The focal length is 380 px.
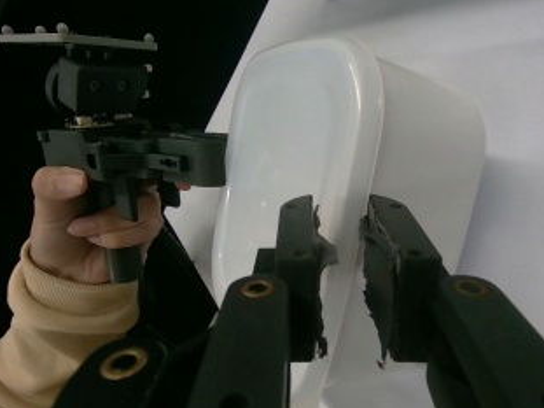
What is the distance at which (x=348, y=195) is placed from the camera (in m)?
0.098

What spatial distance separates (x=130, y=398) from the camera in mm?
49

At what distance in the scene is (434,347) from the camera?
0.068 metres

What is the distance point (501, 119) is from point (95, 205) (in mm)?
240

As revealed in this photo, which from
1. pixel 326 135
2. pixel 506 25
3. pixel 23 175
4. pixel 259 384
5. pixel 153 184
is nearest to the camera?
pixel 259 384

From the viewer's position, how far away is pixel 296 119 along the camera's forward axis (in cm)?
14.0

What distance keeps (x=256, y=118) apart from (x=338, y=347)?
0.357 feet

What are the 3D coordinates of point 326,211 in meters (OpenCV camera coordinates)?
(0.015, 0.002, 0.105)

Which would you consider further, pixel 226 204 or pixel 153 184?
pixel 153 184

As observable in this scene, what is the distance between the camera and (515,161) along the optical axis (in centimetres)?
14.7

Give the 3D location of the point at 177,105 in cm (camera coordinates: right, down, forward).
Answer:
(-27.1, -28.6, 114.2)

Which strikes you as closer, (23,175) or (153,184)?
(153,184)

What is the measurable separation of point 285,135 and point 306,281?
0.089 m

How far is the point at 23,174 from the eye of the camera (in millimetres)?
1010

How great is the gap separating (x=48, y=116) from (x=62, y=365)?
33.64 inches

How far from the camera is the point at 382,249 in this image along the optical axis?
0.263ft

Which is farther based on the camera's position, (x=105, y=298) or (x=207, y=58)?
(x=207, y=58)

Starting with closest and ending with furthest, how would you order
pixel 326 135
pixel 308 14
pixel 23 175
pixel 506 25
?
pixel 326 135, pixel 506 25, pixel 308 14, pixel 23 175

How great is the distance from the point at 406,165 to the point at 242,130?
0.095 meters

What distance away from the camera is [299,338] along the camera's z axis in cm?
7.3

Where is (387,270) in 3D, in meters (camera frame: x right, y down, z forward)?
(0.024, 0.014, 0.076)

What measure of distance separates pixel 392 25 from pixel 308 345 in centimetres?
24.3

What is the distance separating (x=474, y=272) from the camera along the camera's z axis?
14.5cm
